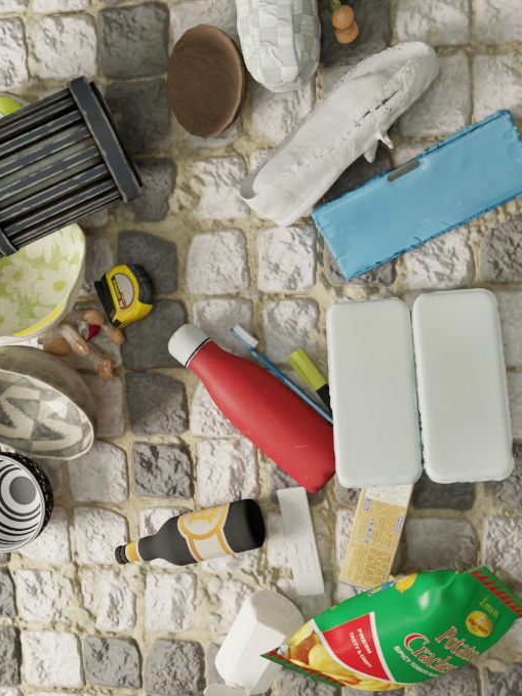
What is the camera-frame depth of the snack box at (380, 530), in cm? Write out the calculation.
Opposite edges: (389, 486), (362, 589)
True size across the view: about 11.9 cm
Apparent size = sqrt((389 - 362)^2 + (589 - 486)^2) = 106 px
Focal length: about 940 px
Depth = focal length * true size / apparent size = 940 * 11.9 / 106 = 105.5 cm
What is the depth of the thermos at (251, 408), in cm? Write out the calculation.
Opposite edges: (176, 330), (334, 471)
True size across the view: about 23.8 cm
Apparent size = sqrt((334 - 176)^2 + (471 - 330)^2) = 212 px
Depth = focal length * true size / apparent size = 940 * 23.8 / 212 = 105.5 cm
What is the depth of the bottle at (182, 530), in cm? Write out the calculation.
Opposite edges: (114, 555), (264, 520)
True size across the view: about 18.2 cm
Apparent size = sqrt((264 - 114)^2 + (555 - 520)^2) = 154 px
Depth = focal length * true size / apparent size = 940 * 18.2 / 154 = 111.1 cm
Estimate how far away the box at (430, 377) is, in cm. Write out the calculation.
Opposite edges: (434, 291), (435, 482)
True size across the view: about 20.2 cm
Apparent size = sqrt((435 - 434)^2 + (482 - 291)^2) = 191 px
Depth = focal length * true size / apparent size = 940 * 20.2 / 191 = 99.4 cm
